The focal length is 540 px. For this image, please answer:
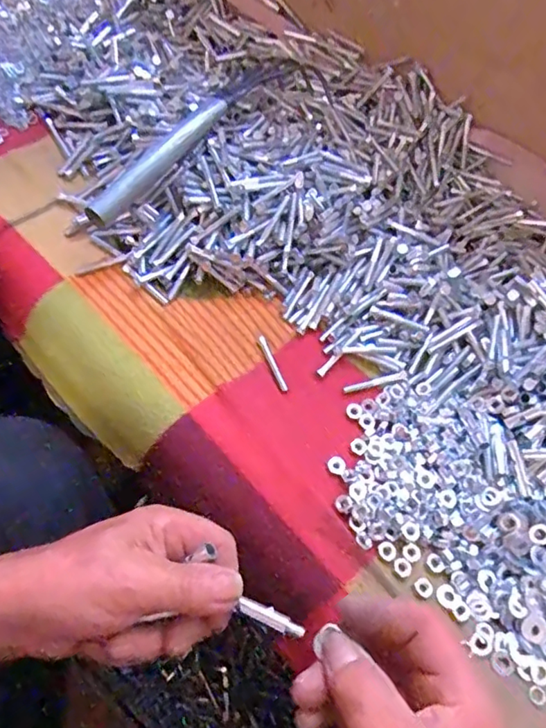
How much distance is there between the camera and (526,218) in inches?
22.73

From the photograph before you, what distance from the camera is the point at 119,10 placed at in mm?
679

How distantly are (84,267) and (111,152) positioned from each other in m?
0.14

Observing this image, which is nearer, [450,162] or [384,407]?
[384,407]

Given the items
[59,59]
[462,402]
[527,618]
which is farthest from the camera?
[59,59]

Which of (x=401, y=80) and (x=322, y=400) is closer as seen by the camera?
(x=322, y=400)

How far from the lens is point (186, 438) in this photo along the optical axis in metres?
0.44

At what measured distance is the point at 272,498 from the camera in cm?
43.1

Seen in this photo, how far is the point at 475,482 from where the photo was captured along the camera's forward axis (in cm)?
43.1

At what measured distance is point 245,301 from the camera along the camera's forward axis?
51.3 centimetres

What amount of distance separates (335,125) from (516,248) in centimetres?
23.4

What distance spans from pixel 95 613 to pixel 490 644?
283mm

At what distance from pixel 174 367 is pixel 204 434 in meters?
0.06

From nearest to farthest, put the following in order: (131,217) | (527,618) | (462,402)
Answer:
1. (527,618)
2. (462,402)
3. (131,217)

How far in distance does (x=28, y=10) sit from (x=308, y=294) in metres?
0.48

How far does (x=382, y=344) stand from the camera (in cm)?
50.0

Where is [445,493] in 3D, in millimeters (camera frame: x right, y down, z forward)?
(136, 102, 430)

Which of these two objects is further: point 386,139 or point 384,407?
point 386,139

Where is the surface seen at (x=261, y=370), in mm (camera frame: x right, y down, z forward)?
(-10, 6, 481)

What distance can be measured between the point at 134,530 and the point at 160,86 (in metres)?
0.48

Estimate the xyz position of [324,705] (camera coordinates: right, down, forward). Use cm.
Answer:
(2.6, 17.5, 27.8)

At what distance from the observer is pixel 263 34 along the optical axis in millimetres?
702

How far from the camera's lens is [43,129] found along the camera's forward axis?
0.60 m
